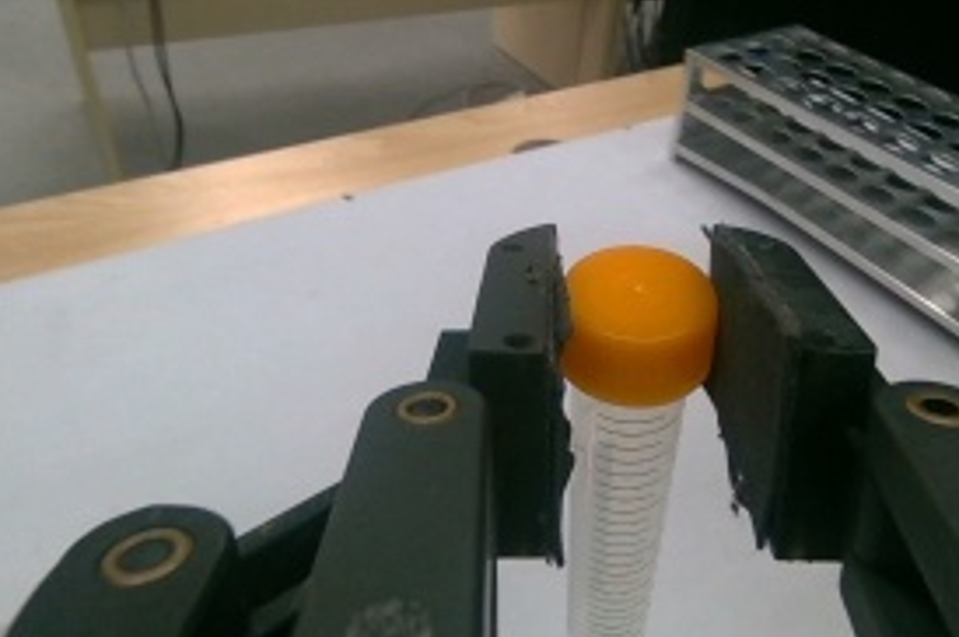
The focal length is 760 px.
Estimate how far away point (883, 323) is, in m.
0.374
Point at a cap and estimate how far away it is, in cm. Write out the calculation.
Position in the image: (638, 323)
Opposite edges: (571, 320), (714, 332)
Size in the image = √((714 - 571)² + (332 - 320)²) = 144 px
Real size ≈ 1.8 cm
Depth = focal length × real size / size in the image = 760 × 1.8 / 144 = 9.5 cm
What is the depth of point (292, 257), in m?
0.373
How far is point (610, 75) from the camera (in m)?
1.857
